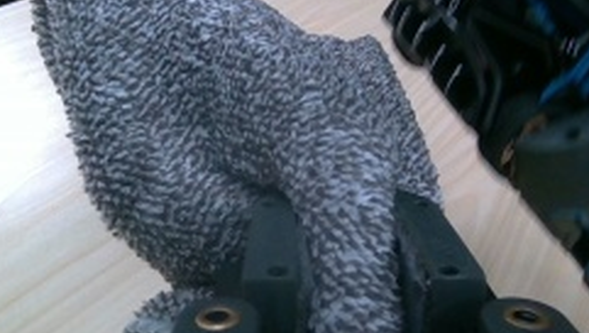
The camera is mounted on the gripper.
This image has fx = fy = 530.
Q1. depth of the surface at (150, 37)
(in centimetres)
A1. 10 centimetres.

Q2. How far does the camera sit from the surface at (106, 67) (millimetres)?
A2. 98 millimetres.

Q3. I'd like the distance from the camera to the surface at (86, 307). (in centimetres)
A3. 23 centimetres.

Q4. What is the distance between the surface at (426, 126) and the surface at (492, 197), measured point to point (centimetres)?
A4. 7 centimetres.

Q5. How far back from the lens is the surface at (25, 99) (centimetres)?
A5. 33 centimetres.

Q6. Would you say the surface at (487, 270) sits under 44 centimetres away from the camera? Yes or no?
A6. Yes.

